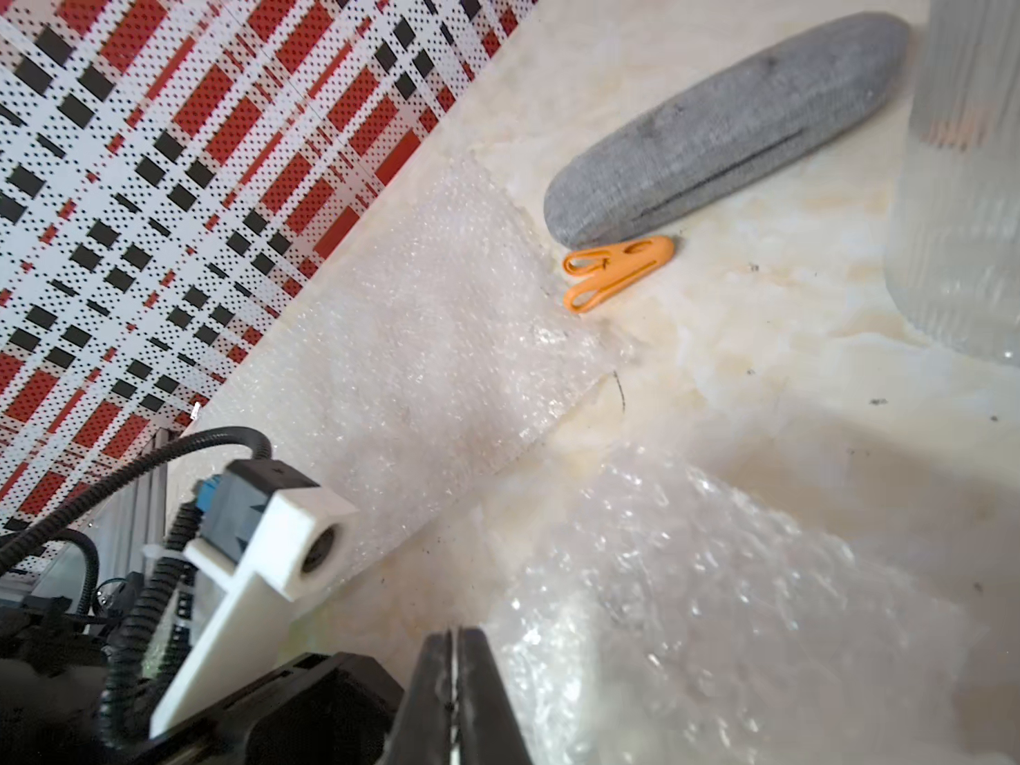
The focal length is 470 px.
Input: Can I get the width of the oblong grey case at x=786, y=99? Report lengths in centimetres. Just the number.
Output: 5.3
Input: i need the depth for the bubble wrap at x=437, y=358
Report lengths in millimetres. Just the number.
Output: 317
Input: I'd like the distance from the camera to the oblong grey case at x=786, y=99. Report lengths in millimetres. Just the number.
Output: 202
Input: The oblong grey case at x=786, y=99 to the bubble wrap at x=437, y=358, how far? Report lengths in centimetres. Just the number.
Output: 21.4
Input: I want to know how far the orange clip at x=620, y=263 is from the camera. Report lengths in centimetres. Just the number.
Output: 24.3
